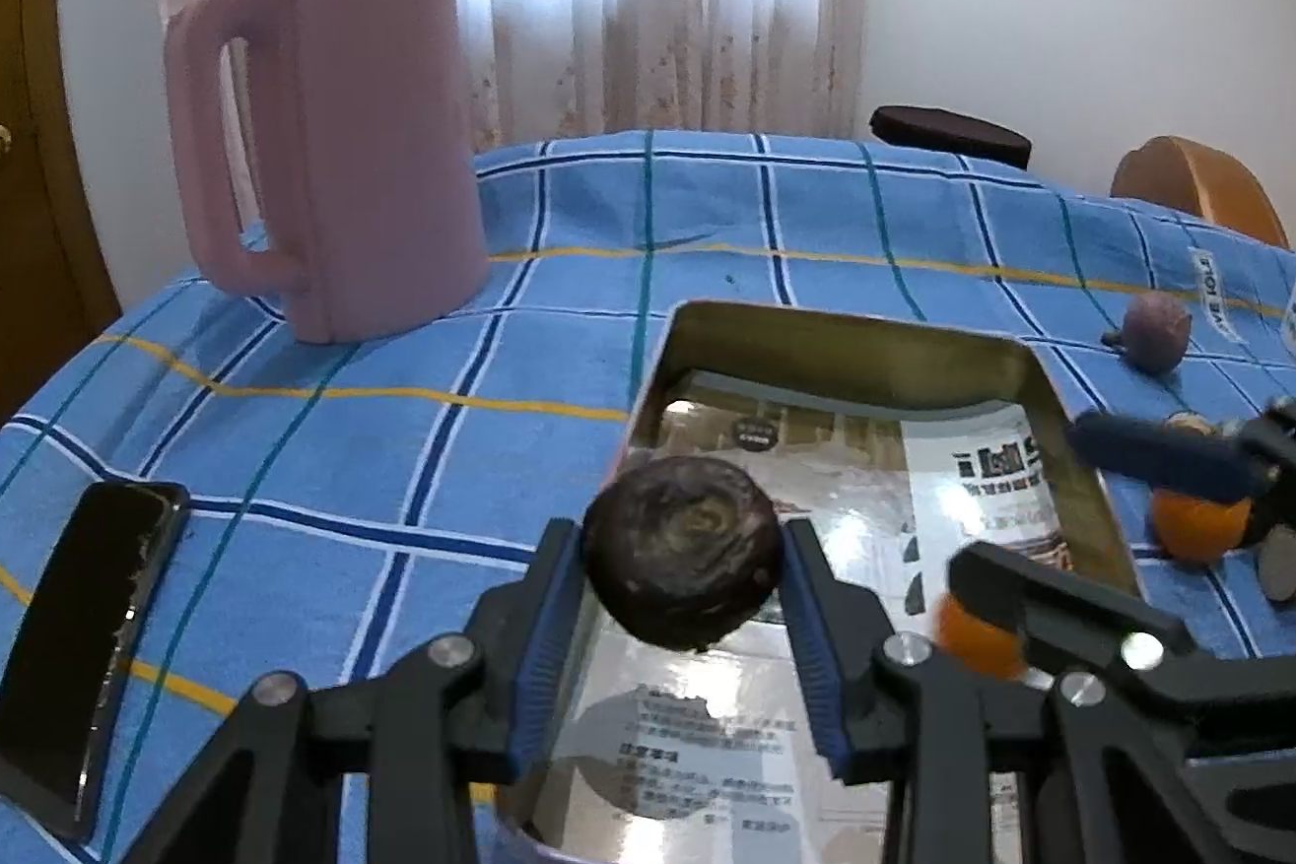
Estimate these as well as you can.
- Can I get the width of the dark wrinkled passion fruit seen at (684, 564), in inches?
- 1.5 inches
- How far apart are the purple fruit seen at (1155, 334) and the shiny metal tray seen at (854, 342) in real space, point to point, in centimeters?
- 20.7 centimeters
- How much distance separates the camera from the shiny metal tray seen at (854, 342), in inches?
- 9.2 inches
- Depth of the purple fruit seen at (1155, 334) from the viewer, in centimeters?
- 26.6 centimeters
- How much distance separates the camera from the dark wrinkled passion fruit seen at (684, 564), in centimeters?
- 10.6 centimeters
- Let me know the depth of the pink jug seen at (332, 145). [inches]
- 9.5 inches
